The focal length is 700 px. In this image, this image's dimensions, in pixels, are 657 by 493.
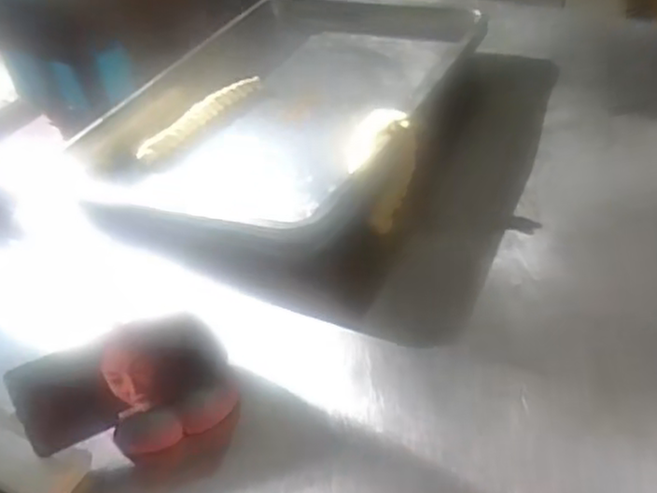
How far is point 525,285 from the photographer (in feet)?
2.32

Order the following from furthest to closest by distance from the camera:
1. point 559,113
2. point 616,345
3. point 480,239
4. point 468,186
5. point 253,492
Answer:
point 559,113
point 468,186
point 480,239
point 616,345
point 253,492

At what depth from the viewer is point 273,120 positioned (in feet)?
3.35

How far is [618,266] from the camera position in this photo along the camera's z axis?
709 millimetres

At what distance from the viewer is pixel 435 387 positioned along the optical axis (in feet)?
2.04

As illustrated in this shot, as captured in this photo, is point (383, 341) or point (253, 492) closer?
point (253, 492)

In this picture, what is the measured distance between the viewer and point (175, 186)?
94.1 centimetres

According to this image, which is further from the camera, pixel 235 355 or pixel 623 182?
pixel 623 182

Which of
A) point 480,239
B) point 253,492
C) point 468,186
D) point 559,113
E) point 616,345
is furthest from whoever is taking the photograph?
point 559,113

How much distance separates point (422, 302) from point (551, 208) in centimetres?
21.5

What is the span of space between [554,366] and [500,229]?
202 mm

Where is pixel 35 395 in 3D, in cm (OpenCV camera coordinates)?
(-24.9, 12.7, 60.7)

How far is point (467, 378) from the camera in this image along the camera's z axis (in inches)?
24.53

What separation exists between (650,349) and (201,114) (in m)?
0.69

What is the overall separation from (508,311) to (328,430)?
0.22 metres

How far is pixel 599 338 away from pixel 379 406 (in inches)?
8.48

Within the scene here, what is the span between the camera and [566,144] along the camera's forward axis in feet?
2.92

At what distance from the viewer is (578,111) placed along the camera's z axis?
946 mm

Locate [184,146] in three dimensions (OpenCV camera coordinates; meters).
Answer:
(-0.202, -0.141, 0.991)

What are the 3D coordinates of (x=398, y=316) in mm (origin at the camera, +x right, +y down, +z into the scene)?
(69, 70, 692)

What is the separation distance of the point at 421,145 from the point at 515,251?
0.637 feet

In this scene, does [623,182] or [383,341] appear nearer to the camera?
[383,341]

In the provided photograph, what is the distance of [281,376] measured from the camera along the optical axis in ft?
2.13
